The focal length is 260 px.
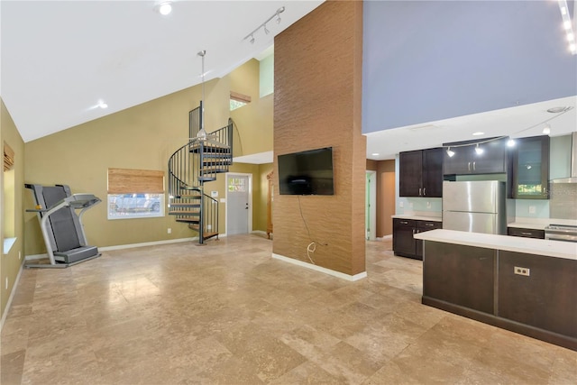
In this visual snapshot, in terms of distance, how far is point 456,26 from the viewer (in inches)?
127

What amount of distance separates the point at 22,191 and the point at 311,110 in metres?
5.54

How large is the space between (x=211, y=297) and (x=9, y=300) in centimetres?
242

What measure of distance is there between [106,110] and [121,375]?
186 inches

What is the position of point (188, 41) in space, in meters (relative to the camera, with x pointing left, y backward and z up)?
(1.28, -3.39, 1.93)

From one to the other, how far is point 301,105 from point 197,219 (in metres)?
3.92

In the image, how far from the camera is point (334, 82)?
4.30 m

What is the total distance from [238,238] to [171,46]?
5.63m

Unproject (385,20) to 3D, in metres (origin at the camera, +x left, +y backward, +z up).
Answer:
(-1.43, -3.91, 2.55)

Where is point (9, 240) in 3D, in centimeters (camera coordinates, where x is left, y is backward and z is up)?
(379, -359, -65)

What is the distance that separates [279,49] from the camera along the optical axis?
5.32 m

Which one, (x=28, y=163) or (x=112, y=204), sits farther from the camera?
(x=112, y=204)

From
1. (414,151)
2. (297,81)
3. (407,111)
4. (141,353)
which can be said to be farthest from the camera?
(414,151)

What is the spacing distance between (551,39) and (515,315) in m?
2.79

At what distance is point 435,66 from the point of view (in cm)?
340

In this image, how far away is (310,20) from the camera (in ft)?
15.4

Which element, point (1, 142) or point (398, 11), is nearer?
point (1, 142)

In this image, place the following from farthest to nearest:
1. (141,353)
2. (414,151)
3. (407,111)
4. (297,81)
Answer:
(414,151), (297,81), (407,111), (141,353)

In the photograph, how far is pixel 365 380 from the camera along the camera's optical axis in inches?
76.4

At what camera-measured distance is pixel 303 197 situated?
192 inches

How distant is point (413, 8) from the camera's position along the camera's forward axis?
3.60 meters

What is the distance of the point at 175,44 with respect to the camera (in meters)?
3.23

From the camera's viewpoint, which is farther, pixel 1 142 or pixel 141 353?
pixel 1 142
